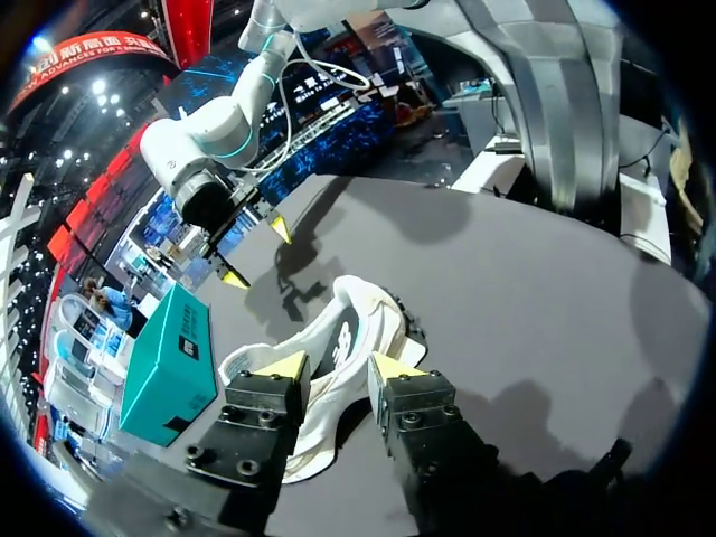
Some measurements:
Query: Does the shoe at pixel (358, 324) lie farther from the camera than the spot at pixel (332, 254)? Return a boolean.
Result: false
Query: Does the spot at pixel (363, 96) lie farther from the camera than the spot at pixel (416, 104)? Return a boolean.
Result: false
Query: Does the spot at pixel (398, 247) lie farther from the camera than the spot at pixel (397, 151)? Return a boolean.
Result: false
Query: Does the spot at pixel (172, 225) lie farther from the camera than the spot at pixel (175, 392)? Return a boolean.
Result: true
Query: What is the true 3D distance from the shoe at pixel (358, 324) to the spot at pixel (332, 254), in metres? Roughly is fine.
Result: 0.3 m
